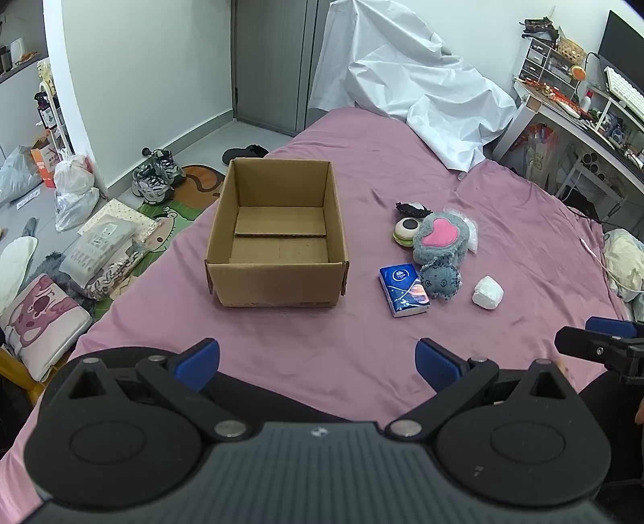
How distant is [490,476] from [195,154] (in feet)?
5.17

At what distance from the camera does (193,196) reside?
3.702 feet

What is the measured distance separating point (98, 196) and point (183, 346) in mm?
1144

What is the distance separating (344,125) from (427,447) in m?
0.74

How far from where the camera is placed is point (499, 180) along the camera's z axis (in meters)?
0.60

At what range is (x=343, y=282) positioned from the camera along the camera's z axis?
0.34m

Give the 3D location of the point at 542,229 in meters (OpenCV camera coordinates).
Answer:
(0.495, -0.089, 0.523)

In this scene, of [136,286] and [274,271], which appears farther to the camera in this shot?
[136,286]

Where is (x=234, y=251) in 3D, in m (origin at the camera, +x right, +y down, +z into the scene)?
(-0.122, -0.025, 0.419)

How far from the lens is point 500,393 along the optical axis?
0.253 ft

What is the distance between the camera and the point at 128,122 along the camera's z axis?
98.6cm

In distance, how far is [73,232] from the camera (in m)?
0.95

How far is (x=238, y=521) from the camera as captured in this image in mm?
34

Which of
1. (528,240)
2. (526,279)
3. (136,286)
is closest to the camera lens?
(136,286)

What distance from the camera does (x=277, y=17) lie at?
40.72 inches

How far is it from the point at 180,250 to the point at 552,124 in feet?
3.89

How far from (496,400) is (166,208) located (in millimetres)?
1231

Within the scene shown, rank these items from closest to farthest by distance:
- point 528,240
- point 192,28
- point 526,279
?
point 526,279 → point 528,240 → point 192,28

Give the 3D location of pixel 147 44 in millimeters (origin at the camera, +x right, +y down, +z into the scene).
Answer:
(-715, -936, 824)

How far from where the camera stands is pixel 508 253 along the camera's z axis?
1.494ft

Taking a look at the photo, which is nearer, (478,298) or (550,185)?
(478,298)

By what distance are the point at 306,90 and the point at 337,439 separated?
152.0cm

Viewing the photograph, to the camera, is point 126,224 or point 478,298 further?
point 126,224
